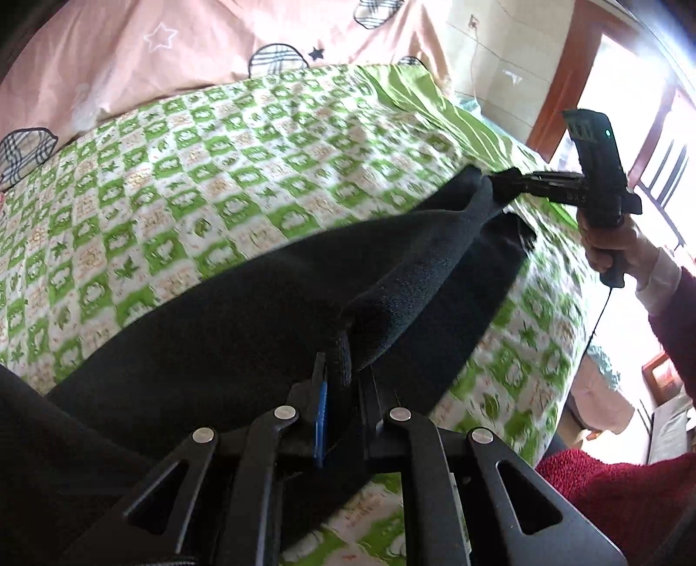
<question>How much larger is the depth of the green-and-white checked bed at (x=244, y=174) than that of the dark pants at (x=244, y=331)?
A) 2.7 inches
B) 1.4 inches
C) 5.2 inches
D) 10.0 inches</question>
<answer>C)</answer>
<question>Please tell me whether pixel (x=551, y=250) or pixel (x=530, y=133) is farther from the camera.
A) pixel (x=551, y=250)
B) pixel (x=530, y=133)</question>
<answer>B)</answer>
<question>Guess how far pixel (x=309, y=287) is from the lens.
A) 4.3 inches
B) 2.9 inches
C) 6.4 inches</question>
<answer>C)</answer>
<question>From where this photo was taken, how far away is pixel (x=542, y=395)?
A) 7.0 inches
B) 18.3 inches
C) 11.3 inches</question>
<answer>A)</answer>
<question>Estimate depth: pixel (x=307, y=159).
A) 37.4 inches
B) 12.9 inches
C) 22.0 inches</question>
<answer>B)</answer>
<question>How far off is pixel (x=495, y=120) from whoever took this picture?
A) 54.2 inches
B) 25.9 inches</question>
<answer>A)</answer>
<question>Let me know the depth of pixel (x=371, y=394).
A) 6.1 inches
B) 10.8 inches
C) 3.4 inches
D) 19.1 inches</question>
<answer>C)</answer>
